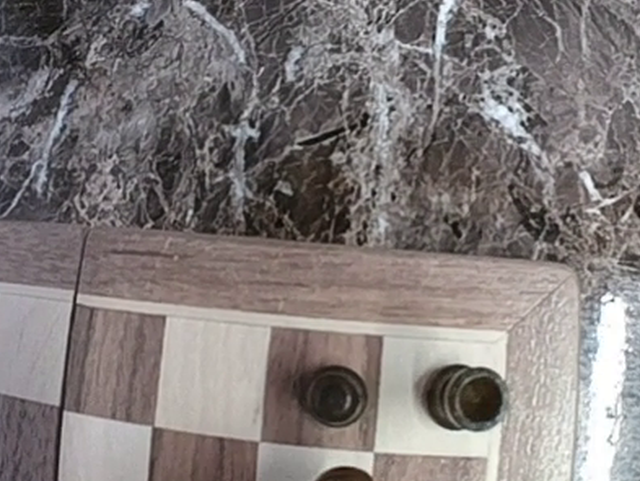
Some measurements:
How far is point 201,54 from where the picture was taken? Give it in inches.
It's about 7.9 in away.
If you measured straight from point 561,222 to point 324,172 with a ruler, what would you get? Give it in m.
My estimate is 0.081 m.
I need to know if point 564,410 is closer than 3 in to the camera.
Nope
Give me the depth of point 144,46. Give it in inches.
Roughly 8.0 in.
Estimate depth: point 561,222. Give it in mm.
Close to 174 mm.
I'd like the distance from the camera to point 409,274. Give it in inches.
The camera is 5.8 in from point 409,274.
